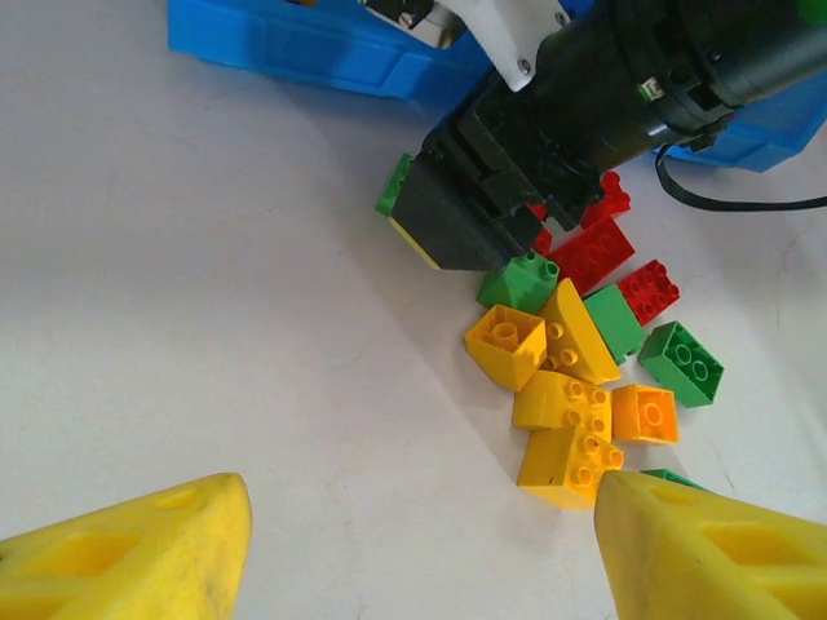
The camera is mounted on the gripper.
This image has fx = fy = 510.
Input: Would pulling the yellow brick at x=556, y=401 to the right bring it closer to the centre of the photo?
Output: No.
Input: Moving the green brick at x=673, y=355 which way, right or left, would make it more off-centre in the picture?
Output: Right.
Input: Someone named the side of the yellow-orange lego at x=507, y=342 that the green brick at x=673, y=355 is on and got it wrong. Which side did they name, right or left?
Output: Left.
